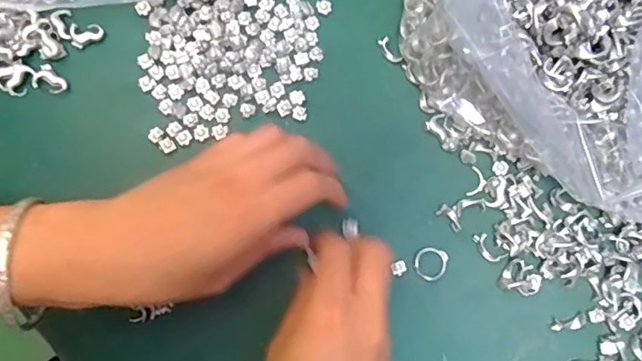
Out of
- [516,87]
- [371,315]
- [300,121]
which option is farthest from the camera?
[300,121]

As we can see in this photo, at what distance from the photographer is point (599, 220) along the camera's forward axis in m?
0.34

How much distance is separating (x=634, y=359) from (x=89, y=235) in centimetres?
30.7

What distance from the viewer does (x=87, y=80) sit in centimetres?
35.3

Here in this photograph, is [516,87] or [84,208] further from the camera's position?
[516,87]

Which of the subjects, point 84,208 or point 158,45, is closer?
point 84,208

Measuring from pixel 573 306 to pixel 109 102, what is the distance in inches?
12.18

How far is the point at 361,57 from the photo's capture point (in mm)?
358

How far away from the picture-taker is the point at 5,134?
0.35 metres

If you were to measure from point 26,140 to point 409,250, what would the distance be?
0.24 meters

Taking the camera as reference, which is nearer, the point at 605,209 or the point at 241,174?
the point at 241,174

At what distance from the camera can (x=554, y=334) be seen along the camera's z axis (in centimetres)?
32.4

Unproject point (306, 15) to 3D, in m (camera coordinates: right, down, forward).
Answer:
(-0.009, -0.107, 0.359)

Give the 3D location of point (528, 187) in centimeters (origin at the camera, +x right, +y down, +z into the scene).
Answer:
(12.7, 0.4, 33.9)

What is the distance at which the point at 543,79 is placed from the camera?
30.1cm

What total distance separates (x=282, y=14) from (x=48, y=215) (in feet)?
0.61

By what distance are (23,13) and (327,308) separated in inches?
10.44

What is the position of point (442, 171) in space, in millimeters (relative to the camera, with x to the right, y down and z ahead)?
(76, -6, 344)

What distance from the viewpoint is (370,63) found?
0.36 meters

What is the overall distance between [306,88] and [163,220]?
136 millimetres

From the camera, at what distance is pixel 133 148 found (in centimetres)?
34.4

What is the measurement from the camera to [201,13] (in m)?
0.35

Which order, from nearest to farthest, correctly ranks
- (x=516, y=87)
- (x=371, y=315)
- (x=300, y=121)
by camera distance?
1. (x=371, y=315)
2. (x=516, y=87)
3. (x=300, y=121)
